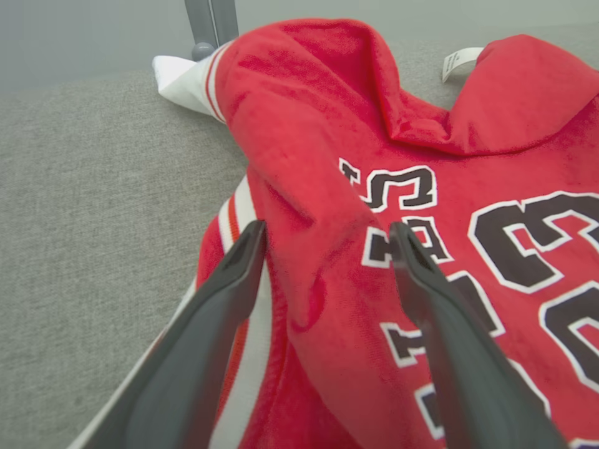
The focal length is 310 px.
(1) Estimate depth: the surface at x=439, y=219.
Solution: 13.9 cm
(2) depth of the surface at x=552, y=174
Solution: 15.2 cm
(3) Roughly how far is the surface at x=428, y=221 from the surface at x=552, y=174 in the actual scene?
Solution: 8.1 cm
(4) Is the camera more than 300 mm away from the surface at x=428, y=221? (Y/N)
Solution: N
